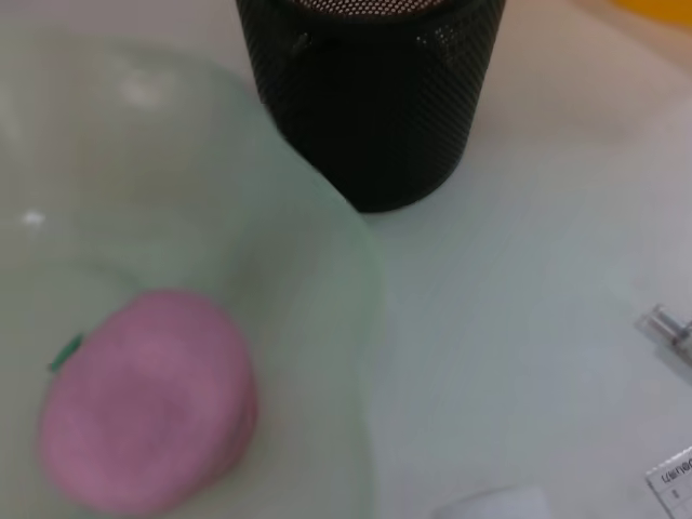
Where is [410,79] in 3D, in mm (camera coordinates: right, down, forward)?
(20, -50, 181)

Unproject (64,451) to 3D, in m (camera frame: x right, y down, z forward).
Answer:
(-0.072, 0.050, 0.175)

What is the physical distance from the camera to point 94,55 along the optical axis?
0.806ft

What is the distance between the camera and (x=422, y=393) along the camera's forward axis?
22.7 centimetres

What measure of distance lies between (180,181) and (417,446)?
0.431 ft

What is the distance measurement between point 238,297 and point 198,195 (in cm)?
4.5

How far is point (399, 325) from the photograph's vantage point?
23.6cm

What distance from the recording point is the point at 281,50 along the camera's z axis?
0.179m

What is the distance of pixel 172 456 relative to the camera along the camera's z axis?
0.177 meters

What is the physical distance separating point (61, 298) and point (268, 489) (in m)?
0.101

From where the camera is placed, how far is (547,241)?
0.246 metres

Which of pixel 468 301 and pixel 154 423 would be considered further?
pixel 468 301

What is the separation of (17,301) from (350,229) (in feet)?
0.404

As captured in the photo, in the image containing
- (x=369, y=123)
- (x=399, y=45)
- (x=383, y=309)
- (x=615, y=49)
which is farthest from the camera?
(x=615, y=49)

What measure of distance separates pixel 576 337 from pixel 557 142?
79 mm

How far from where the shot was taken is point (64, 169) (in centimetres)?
24.6

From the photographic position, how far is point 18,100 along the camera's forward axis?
0.774 ft

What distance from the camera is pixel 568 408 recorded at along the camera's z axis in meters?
0.224

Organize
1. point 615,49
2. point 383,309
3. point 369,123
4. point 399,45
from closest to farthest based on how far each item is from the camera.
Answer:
point 399,45, point 369,123, point 383,309, point 615,49

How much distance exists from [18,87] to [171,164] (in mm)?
58

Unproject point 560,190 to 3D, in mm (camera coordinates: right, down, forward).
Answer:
(85, -27, 254)

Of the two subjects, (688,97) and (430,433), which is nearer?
(430,433)

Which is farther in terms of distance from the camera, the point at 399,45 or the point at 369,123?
the point at 369,123
